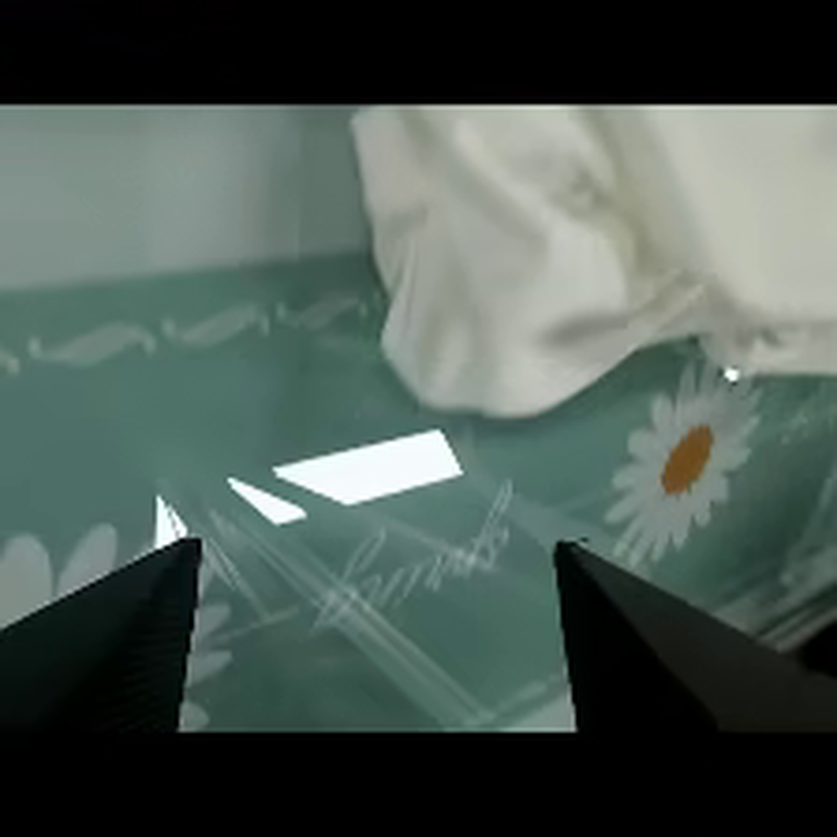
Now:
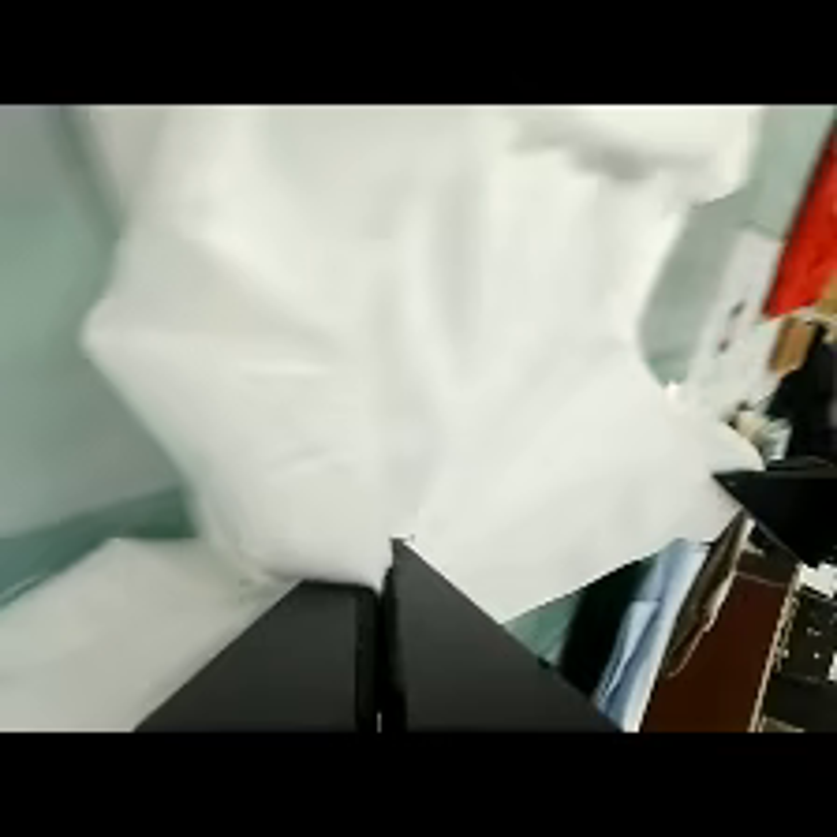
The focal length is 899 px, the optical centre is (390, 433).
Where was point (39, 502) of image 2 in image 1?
[58, 251]
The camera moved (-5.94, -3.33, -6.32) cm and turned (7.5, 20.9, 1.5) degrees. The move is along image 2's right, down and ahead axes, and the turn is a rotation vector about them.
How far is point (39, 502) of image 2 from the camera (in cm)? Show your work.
Same point in image 1: (58, 251)
Lens distortion: small
With the camera's turn undone = (58, 251) rotated by (-7.5, -20.9, -1.5) degrees = (-388, 359)
Shift in x = -388 - 39 = -427 px
Pixels from centre = -388 - 390 = -778 px
Depth = (focal length * move right - pixels from centre * move ahead) / shift = (899 * (-5.94) - (-778) * (-6.32)) / (-427) = (-5340.06 - 4916.96) / (-427) = -10257.02 / (-427) = 24.0 cm
